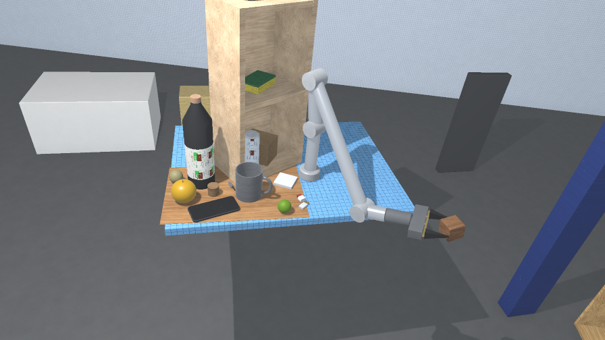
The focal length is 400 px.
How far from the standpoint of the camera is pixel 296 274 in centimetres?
214.3

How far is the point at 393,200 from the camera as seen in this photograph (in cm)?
135.8

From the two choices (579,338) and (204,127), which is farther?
(579,338)

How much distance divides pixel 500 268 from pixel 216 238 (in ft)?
5.381

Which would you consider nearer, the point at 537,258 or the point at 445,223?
the point at 445,223

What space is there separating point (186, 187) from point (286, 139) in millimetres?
429

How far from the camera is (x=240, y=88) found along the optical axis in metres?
1.133

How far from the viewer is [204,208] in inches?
48.33

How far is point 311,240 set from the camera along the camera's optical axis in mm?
2361

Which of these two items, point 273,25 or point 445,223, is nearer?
point 445,223

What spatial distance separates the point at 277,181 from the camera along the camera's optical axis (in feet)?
4.501

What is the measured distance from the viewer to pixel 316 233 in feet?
7.908

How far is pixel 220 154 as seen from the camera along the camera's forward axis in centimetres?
136.8

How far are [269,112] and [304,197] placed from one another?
14.99 inches

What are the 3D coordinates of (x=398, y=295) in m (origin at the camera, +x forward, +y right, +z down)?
(2.093, 0.497, 0.652)

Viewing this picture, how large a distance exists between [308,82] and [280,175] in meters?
0.352

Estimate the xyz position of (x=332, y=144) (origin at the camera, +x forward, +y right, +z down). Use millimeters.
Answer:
(1212, 91, -78)

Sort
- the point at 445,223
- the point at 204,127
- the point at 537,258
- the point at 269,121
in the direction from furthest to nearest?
the point at 537,258, the point at 269,121, the point at 204,127, the point at 445,223

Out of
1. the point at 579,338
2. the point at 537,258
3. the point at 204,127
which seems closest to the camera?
the point at 204,127

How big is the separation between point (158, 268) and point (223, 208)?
3.536 ft

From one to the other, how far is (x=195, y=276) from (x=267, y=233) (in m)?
0.491

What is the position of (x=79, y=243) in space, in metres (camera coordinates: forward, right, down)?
(2.189, -1.214, 0.402)

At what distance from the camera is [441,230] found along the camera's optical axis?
3.704 feet
